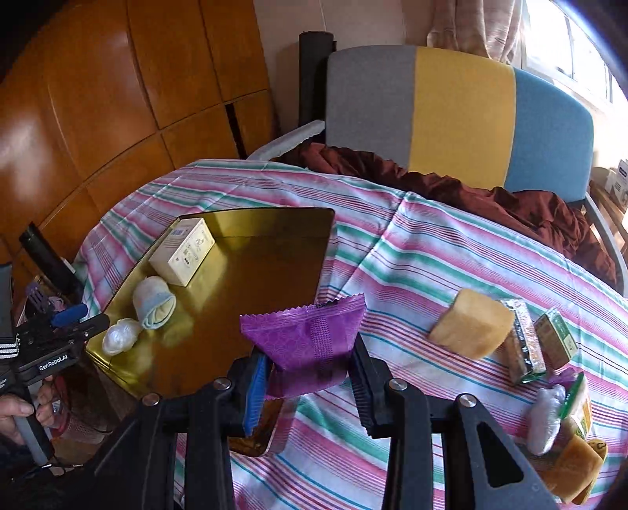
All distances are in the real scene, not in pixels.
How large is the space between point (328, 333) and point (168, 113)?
1.12 meters

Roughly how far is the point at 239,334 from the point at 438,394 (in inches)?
8.48

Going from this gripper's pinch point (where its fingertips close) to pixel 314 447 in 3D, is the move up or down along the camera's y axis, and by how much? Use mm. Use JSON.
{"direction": "down", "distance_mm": 109}

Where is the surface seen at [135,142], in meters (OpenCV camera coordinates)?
(-0.687, -0.522, 0.662)

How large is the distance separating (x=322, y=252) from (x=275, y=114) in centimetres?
133.2

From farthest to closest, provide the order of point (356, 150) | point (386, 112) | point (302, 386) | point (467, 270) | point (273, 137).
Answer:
point (273, 137), point (356, 150), point (386, 112), point (467, 270), point (302, 386)

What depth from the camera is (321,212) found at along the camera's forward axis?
0.30m

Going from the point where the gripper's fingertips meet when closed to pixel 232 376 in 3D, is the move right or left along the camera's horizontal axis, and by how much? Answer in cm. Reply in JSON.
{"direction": "left", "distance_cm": 2.9}

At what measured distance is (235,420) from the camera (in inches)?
2.46

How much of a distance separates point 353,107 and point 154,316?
0.96m

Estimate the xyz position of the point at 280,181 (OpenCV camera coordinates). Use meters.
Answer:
(-0.060, -0.193, 0.478)

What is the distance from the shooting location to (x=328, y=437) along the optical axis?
6.66 inches

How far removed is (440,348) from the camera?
0.21 m

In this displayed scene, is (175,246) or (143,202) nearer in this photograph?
(175,246)

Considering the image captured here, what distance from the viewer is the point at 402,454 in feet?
0.15

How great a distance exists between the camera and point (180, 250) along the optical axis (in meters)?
0.30

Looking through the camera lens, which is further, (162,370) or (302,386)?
(162,370)

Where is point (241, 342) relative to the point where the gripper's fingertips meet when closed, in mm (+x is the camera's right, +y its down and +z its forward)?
(-74, 38, 118)

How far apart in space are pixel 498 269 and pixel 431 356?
176 millimetres

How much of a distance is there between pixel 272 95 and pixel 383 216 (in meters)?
1.30

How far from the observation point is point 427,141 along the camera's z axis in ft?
2.29

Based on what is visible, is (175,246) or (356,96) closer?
(175,246)

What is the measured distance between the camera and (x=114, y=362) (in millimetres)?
241

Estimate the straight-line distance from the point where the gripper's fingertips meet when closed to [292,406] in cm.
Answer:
8.9

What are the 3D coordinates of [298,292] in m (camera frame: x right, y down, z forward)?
(-0.012, 0.022, 0.280)

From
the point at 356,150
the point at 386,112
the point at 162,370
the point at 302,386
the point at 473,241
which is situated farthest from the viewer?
the point at 356,150

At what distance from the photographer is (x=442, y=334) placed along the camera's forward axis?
0.20 m
